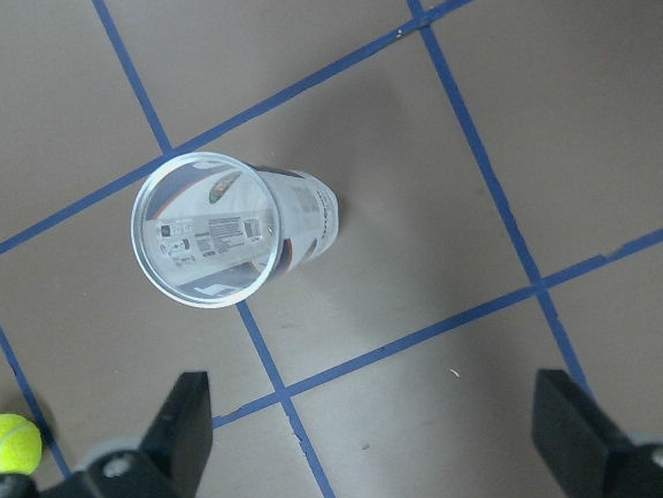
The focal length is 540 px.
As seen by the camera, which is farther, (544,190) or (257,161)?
(257,161)

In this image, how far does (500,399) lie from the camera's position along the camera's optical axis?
0.455 metres

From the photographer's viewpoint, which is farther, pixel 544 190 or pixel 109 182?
pixel 109 182

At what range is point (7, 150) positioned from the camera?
50.6 cm

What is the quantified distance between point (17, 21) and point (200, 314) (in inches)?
12.48

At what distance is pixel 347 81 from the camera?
45.0cm

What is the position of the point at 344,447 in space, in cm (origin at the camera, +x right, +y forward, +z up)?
(1.1, 48.1, -17.8)

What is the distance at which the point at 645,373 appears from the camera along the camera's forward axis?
0.434 m

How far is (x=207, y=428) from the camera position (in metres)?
0.141

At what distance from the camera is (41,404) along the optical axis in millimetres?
525

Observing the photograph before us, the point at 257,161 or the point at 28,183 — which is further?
the point at 28,183

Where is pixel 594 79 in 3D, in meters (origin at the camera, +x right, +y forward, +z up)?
(0.206, 0.420, 0.132)

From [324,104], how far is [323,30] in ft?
0.197

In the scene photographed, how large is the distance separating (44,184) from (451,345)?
0.400 meters

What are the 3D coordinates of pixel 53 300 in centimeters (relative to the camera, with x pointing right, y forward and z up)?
(-26.5, 51.2, -4.9)

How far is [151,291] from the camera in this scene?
0.496 metres

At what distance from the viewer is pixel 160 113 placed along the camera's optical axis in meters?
0.479

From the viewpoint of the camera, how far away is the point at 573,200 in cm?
43.1

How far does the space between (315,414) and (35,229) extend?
1.036ft

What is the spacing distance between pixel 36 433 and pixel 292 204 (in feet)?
1.272

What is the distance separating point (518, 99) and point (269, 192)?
26.9cm
